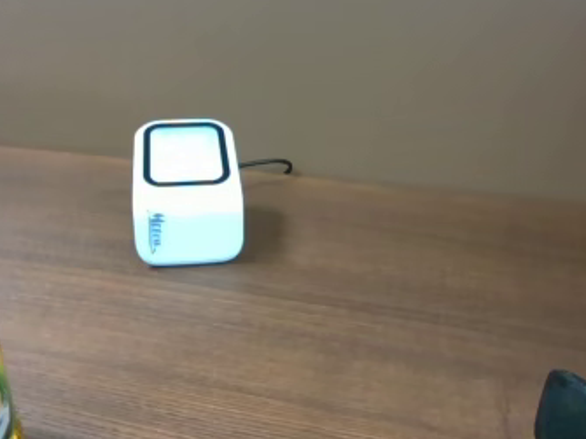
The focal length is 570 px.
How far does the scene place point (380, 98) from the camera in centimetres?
59.7

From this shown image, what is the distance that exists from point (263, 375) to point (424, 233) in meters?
0.243

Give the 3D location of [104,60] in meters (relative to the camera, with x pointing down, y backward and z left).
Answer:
(-0.180, -0.623, 0.214)

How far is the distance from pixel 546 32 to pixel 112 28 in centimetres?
44.5

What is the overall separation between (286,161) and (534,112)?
0.869 ft

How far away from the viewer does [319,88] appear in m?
0.602

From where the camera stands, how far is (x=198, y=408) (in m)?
0.343

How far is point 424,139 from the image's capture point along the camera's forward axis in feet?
2.006

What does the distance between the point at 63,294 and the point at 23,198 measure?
19.2 centimetres

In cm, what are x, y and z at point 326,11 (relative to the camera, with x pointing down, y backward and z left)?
(-20.9, -56.2, -3.3)

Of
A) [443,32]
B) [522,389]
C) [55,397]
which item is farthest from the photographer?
[443,32]

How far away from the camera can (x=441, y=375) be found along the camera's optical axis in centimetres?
37.9

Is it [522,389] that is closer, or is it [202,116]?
[522,389]

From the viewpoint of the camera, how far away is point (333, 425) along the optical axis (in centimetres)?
33.7

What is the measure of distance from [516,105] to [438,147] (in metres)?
0.088

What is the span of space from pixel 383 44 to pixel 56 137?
0.406 meters

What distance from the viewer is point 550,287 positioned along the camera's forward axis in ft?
1.563

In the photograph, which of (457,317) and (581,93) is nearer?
(457,317)

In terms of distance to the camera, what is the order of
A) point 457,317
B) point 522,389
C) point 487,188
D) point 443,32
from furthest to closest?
point 487,188 → point 443,32 → point 457,317 → point 522,389

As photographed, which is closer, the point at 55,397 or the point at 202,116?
the point at 55,397

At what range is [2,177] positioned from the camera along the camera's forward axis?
61.5 cm

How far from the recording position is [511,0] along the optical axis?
53.1 centimetres

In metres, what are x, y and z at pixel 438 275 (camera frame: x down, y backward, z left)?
(0.046, -0.484, -0.121)
